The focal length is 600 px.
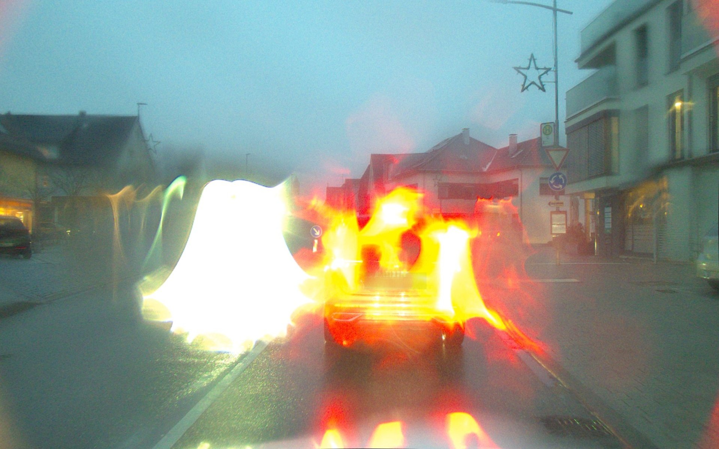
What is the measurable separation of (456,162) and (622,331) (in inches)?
2398

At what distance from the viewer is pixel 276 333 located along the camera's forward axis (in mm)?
8304

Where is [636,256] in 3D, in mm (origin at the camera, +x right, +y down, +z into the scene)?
(11059, 1384, 24714)

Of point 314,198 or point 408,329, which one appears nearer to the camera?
point 408,329

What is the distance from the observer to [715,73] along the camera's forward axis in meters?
19.4

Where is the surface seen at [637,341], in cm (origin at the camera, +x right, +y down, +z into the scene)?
(342, 145, 759)

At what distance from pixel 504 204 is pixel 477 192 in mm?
4507

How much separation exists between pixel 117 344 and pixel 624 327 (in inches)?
267

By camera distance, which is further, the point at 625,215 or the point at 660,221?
the point at 625,215

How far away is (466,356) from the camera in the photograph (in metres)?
7.10

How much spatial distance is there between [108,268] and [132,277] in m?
1.76

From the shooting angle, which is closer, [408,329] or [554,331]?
[408,329]

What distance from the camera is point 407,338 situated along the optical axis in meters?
7.03

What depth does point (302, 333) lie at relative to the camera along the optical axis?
8405mm

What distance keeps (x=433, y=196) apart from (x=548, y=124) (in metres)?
46.0

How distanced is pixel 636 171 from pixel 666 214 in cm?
263

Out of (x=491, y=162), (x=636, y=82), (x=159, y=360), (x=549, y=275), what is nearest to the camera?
(x=159, y=360)

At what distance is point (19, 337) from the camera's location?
7.81m

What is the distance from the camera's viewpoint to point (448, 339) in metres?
7.63

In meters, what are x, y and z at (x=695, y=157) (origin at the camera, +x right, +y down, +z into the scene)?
(9.21, -1.68, 16.86)

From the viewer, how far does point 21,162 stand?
45.9 meters

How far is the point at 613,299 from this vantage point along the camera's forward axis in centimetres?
1108

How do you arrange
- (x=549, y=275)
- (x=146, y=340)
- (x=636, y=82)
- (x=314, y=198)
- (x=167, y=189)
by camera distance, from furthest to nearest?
(x=167, y=189) → (x=636, y=82) → (x=314, y=198) → (x=549, y=275) → (x=146, y=340)
